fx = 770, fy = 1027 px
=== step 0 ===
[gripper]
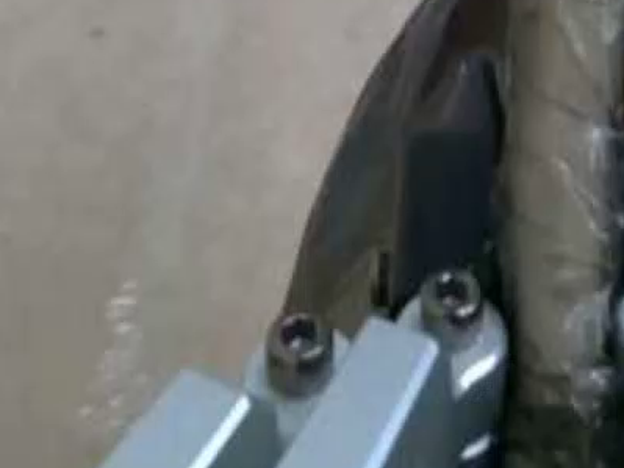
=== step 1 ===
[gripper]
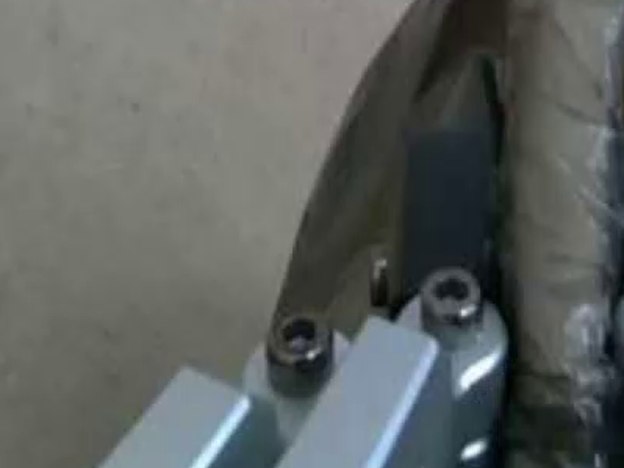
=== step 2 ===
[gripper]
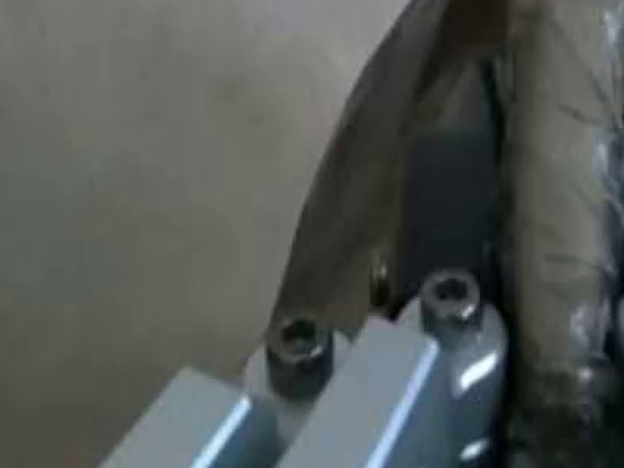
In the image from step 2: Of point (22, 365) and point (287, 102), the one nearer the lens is point (22, 365).
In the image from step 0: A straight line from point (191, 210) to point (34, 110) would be 171 mm long.
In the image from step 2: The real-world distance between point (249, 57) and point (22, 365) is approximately 175 mm.
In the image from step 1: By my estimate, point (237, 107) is 567 mm from the camera.
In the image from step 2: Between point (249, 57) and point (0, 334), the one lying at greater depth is point (249, 57).
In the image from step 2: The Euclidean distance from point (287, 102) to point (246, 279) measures 86 mm.
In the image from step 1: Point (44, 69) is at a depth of 558 mm.
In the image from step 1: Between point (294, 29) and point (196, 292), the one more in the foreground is point (196, 292).
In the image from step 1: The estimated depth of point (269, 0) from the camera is 613 mm.
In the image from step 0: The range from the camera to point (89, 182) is 664 mm.
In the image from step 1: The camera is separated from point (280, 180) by 548 mm.
